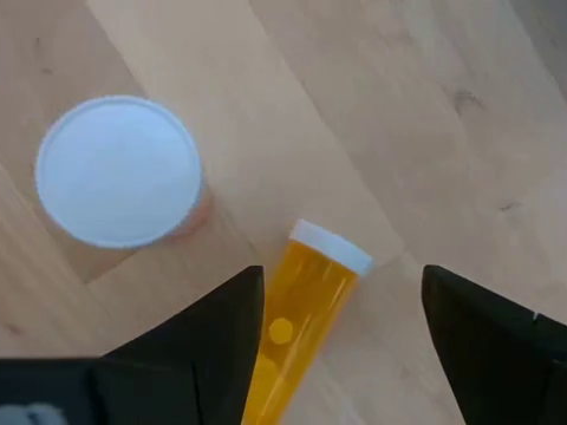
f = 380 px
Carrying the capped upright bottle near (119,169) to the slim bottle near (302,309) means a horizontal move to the right in the frame.
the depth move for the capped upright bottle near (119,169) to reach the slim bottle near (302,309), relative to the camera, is farther
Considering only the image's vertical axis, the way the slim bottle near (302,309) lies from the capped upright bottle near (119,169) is down.
